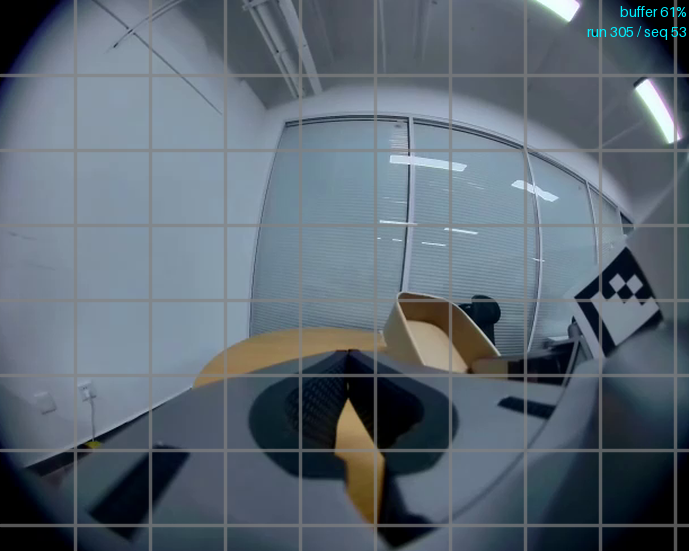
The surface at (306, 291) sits 108.2 cm from the camera.
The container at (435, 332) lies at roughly 21.2 cm from the camera.
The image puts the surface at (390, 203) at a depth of 100.9 cm.
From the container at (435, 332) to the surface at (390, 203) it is 97.8 cm.
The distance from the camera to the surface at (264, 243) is 111.2 cm.
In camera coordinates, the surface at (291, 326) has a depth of 109.8 cm.
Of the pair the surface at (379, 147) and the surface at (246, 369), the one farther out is the surface at (379, 147).
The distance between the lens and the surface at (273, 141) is 105.8 cm.
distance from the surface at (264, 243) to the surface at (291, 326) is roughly 59.9 cm
